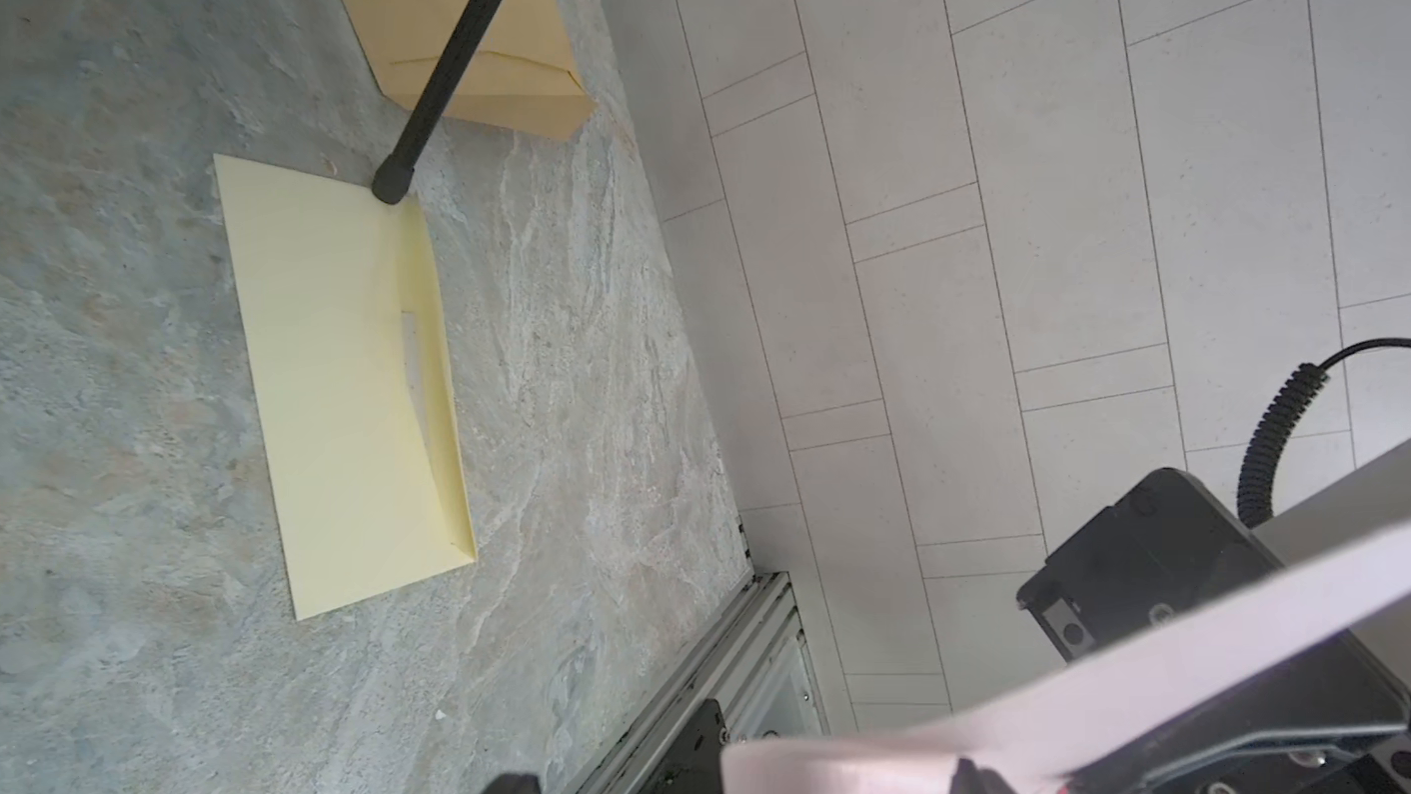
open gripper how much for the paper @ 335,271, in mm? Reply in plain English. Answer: To fit around the paper @ 335,271, the fingers should spread 106 mm.
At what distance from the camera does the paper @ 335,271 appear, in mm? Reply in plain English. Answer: The distance between the lens and the paper @ 335,271 is 371 mm.
